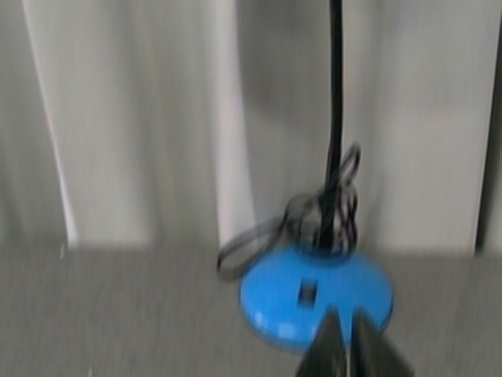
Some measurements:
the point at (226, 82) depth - 55.6 cm.
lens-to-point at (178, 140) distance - 63.6 cm.
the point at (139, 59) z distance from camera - 58.2 cm.
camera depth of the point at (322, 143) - 61.3 cm.
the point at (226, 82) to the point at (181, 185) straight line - 14.9 cm.
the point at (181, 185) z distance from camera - 66.3 cm.
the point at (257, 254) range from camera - 64.1 cm.
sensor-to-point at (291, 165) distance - 62.8 cm.
